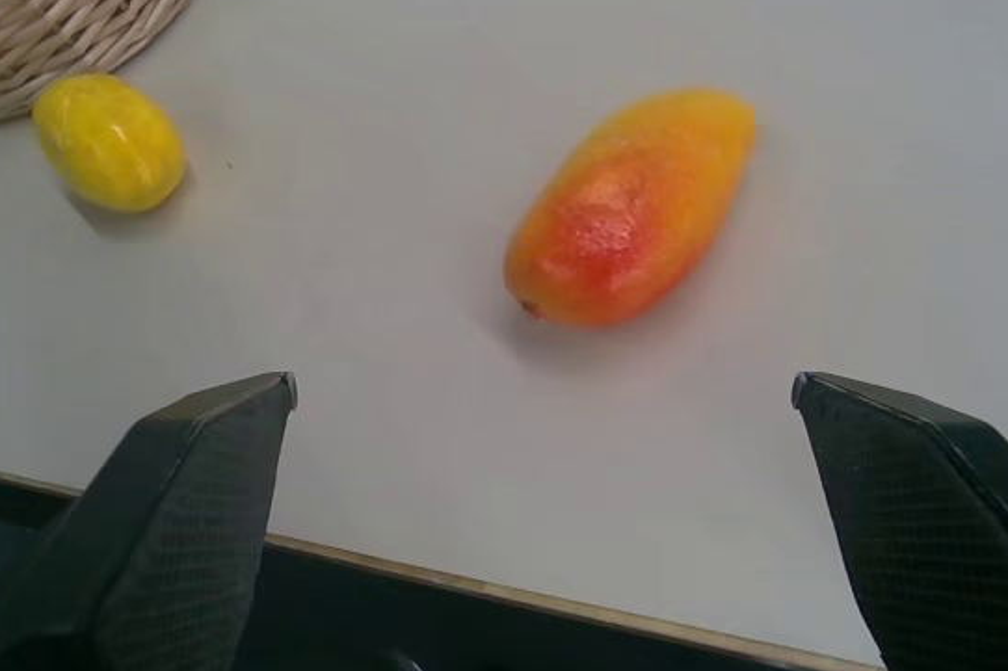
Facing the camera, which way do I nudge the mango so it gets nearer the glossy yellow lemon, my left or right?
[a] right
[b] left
[a] right
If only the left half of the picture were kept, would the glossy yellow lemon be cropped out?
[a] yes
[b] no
[b] no
